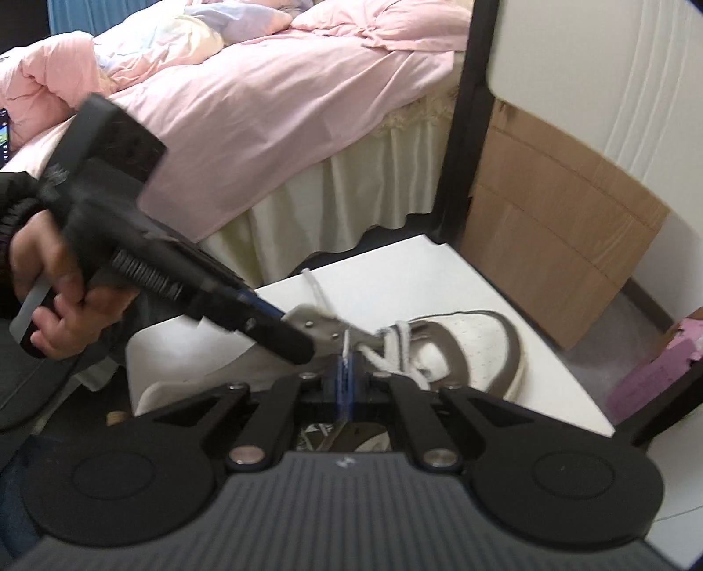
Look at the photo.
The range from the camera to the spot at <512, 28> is 18.5cm.
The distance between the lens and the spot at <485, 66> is 22.9cm.
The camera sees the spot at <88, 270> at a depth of 15.5cm.
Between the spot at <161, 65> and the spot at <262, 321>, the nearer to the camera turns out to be the spot at <262, 321>.
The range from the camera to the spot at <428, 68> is 54.5cm.
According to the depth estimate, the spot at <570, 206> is 50.0cm from the camera.
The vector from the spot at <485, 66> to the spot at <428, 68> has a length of 39.7cm.
